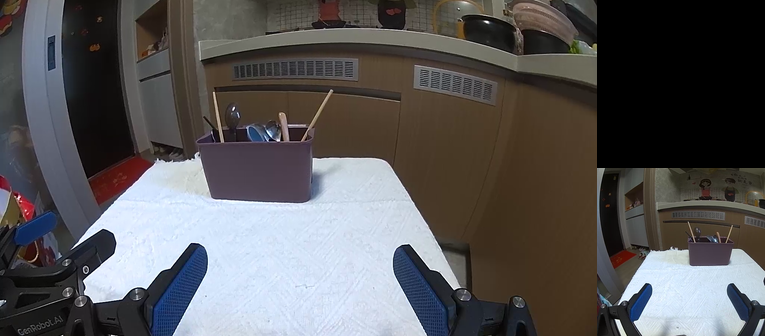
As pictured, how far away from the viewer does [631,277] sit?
3.618 ft

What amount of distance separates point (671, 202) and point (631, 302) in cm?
144.5

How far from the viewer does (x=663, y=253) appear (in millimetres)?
495

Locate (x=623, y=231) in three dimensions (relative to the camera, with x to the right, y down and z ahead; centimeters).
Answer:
(-147.6, -55.1, 188.3)

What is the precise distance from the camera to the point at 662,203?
1068 mm

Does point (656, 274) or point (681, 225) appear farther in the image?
point (681, 225)

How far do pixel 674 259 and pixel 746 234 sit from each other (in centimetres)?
70.9

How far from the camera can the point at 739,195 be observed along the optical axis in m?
0.909

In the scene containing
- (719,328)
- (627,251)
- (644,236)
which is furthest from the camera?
(627,251)

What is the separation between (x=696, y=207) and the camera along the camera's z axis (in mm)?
817

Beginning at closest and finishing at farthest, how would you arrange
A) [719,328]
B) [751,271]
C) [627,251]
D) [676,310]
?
[719,328], [676,310], [751,271], [627,251]

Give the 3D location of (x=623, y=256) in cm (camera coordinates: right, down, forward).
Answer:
(-131.9, 8.3, 172.2)

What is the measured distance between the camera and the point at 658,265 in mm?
397

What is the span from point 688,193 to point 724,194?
1.985ft

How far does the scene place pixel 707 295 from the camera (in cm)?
23.2

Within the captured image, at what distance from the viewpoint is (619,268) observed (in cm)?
131.3

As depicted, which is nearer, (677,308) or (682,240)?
(677,308)

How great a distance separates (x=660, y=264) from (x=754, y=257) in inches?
35.15

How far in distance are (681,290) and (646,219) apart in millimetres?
1065

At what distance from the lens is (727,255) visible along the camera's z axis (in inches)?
13.15

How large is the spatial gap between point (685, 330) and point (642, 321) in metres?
0.112

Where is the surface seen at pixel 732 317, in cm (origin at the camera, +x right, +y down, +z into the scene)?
(12.4, 16.2, 14.6)

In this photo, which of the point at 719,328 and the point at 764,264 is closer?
the point at 719,328
